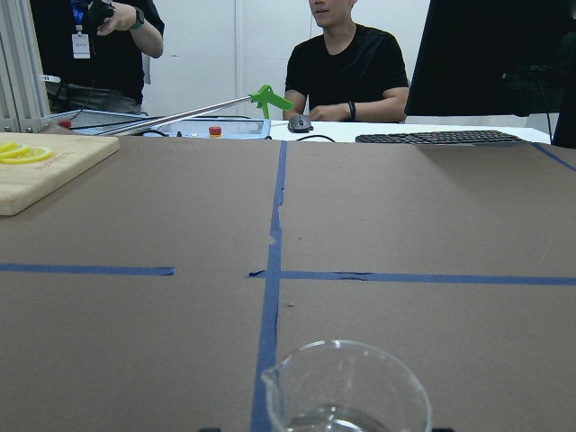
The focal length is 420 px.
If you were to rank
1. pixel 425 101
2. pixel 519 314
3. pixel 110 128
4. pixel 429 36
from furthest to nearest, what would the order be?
pixel 110 128
pixel 425 101
pixel 429 36
pixel 519 314

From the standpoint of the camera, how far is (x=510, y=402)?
205 millimetres

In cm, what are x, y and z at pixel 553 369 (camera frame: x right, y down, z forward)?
(14.4, 8.5, 22.7)

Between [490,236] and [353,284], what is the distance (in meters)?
0.161

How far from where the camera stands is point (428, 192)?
0.476 meters

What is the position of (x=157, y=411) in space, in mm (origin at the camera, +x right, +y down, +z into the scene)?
(-61, 92, 193)

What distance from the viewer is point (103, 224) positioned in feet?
1.220

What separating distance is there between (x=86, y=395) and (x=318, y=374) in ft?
0.383

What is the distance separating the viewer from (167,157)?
567 mm

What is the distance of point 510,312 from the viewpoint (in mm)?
272

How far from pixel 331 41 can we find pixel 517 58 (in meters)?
0.989

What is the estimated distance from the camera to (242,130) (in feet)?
3.439

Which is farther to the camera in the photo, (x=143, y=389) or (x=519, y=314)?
(x=519, y=314)

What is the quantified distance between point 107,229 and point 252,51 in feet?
7.305

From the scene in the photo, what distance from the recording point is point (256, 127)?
1.082 meters

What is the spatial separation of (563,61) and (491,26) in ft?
0.597

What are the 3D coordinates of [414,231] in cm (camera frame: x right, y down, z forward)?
(11.4, 1.6, 37.9)

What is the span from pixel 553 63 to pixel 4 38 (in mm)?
892

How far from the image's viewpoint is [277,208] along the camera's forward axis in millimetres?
419

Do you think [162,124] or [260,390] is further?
[162,124]

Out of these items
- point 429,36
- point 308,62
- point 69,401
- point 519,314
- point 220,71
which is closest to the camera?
point 69,401

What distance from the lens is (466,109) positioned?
0.741 meters

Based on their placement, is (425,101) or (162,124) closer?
(425,101)
